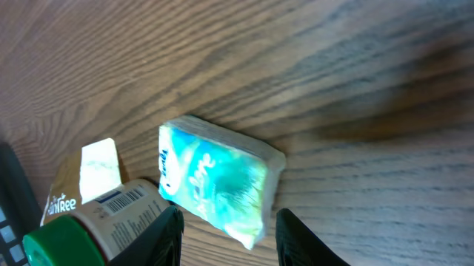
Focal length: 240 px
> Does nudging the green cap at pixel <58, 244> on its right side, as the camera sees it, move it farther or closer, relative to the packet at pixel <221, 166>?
Farther.
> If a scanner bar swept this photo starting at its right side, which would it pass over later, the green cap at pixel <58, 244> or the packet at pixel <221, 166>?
The green cap.
